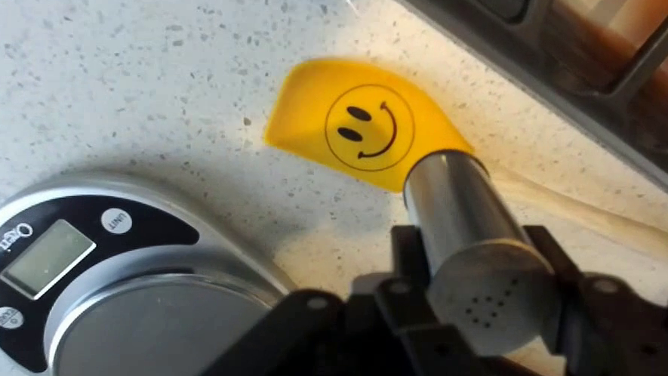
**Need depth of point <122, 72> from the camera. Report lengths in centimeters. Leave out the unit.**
28.8

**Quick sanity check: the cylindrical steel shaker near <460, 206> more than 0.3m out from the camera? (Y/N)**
N

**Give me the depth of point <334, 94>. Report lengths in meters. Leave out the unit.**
0.296

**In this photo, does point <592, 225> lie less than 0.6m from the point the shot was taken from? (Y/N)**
Y

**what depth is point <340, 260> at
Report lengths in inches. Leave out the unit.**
14.0

